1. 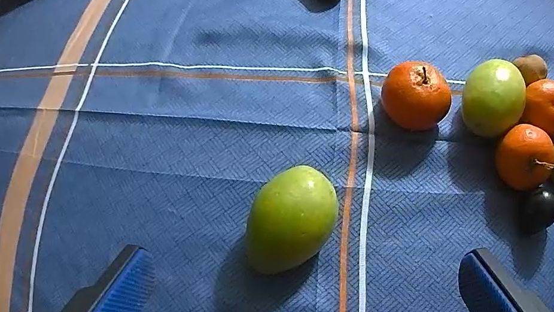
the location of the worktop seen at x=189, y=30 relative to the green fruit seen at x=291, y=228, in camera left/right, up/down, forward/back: 7.8 cm to the left, 11.9 cm up and 9.7 cm forward
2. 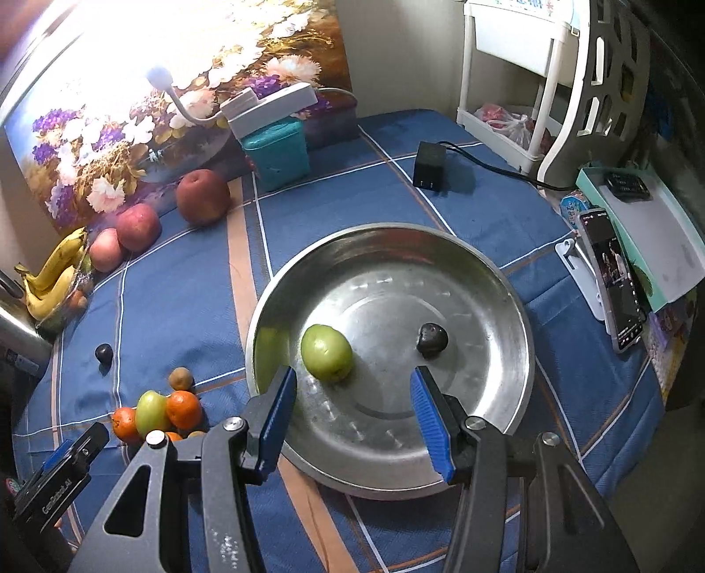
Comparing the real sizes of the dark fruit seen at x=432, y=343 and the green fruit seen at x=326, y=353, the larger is the green fruit.
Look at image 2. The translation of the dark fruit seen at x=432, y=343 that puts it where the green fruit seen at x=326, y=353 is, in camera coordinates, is 8.3 cm to the left, 0.5 cm down and 0.9 cm back.
